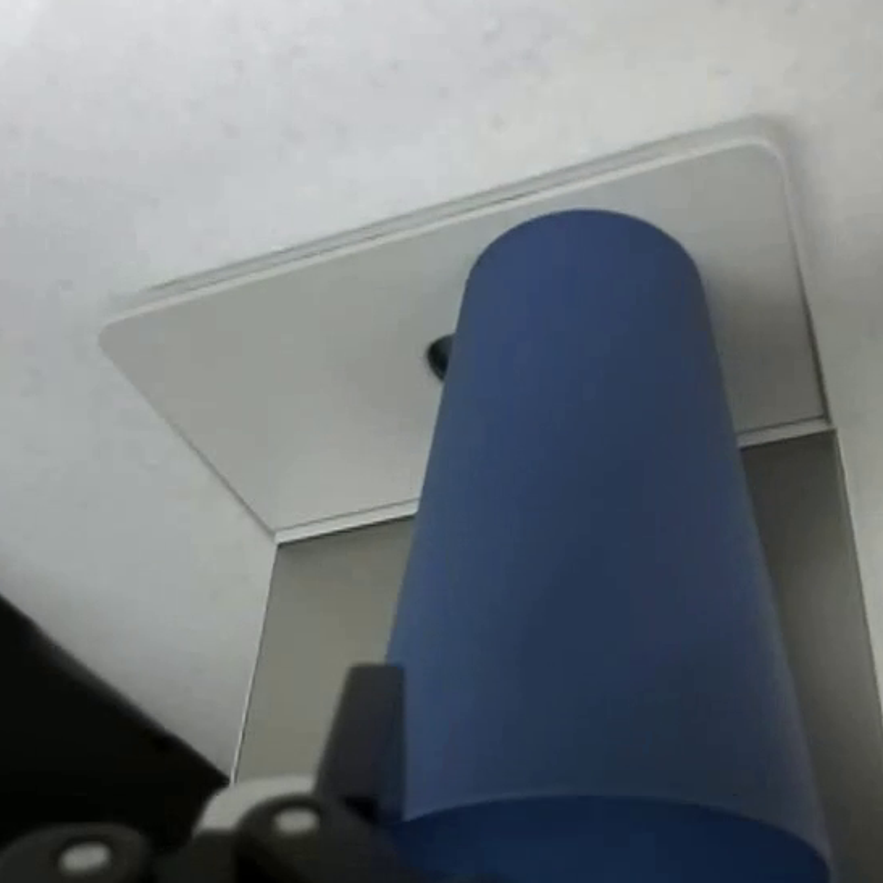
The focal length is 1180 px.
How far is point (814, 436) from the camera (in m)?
0.33
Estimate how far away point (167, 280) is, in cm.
32.3
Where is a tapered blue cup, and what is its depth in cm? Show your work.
Pixel: (598, 543)
Endpoints: (390, 638), (764, 558)
Size in the image = √((764 - 390)² + (638 - 558)²) = 382 px
Actual size ≈ 7.4 cm
Depth = focal length · actual size / size in the image = 1180 · 7.4 / 382 = 22.9 cm
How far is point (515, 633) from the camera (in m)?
0.20
